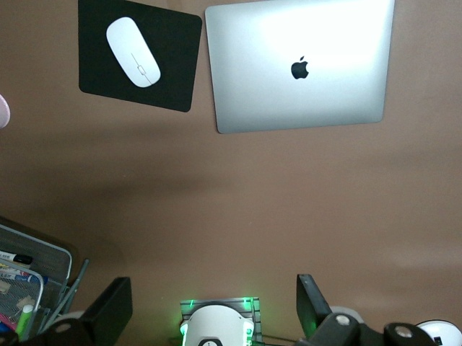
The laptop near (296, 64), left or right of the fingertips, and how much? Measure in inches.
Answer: Estimate: 4.7in to the right.
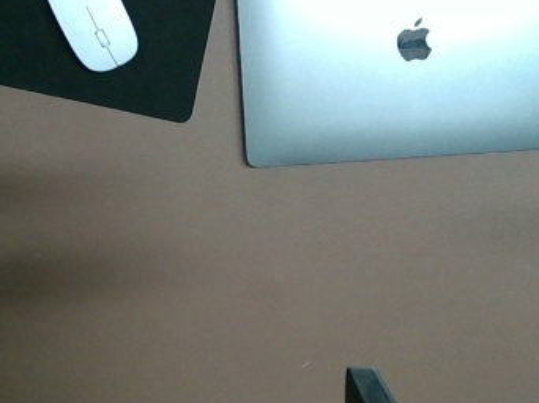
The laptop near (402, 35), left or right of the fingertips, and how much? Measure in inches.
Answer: Estimate: 7.2in to the right.
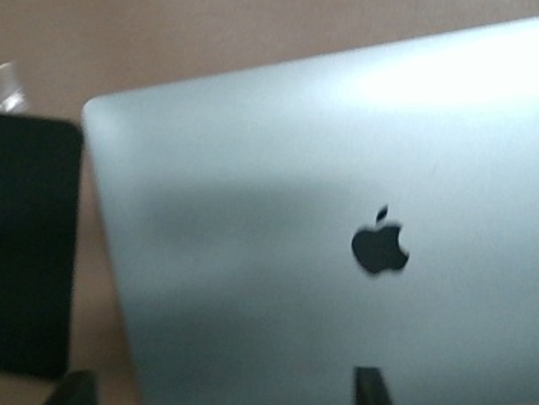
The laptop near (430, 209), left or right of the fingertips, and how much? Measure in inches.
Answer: Estimate: 4.0in to the right.
